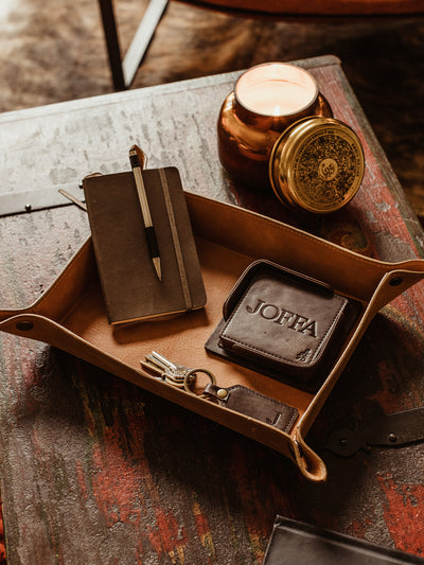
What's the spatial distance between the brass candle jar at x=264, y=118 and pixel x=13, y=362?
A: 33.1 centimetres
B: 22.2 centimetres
A
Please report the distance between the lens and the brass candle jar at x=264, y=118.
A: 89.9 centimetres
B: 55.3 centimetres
A
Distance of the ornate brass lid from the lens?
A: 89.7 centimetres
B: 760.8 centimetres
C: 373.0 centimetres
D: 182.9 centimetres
A
